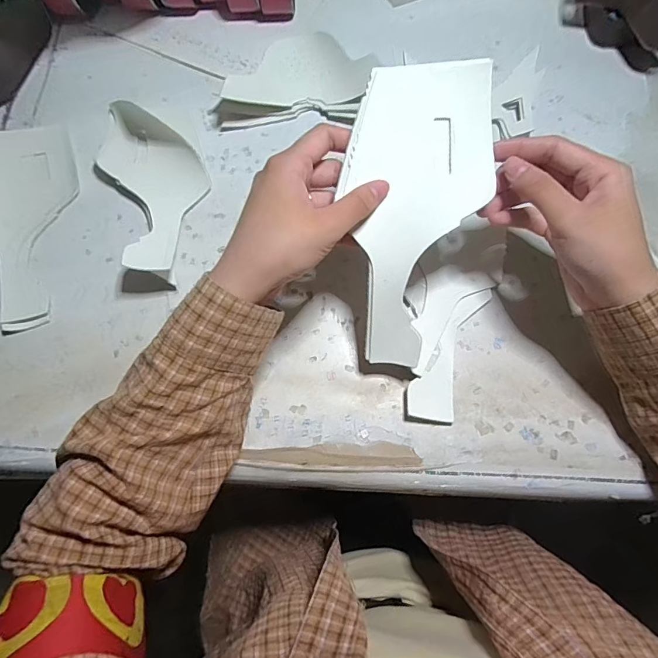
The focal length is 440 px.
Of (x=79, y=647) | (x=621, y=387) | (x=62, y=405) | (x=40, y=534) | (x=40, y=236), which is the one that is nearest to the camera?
(x=79, y=647)

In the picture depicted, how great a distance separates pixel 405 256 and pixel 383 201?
0.038 m

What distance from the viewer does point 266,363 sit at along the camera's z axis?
35.2 centimetres

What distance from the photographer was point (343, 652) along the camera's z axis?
0.652 ft

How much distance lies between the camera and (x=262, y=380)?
34.8 cm

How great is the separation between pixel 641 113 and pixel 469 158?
26.2 centimetres

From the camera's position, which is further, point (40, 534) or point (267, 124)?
point (267, 124)

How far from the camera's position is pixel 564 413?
0.338 metres

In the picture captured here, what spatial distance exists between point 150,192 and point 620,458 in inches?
17.15

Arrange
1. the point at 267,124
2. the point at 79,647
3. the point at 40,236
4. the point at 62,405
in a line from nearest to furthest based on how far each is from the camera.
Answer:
1. the point at 79,647
2. the point at 62,405
3. the point at 40,236
4. the point at 267,124

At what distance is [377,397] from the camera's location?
344 mm

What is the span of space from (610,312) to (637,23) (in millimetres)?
326

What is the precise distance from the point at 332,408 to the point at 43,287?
0.264 m

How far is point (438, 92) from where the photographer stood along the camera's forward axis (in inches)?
11.03

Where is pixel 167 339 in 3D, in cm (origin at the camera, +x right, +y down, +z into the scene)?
(-9.2, 0.6, 25.4)

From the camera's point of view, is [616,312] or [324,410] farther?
[324,410]

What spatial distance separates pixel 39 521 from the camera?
25.9cm

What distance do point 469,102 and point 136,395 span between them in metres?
0.270

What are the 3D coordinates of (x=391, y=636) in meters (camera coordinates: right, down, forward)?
(0.036, 0.178, 0.258)

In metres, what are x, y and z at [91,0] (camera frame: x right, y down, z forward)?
(-0.250, -0.345, 0.467)

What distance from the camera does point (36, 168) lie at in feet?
1.342

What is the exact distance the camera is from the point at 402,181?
0.944 ft

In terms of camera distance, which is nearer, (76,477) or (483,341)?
(76,477)
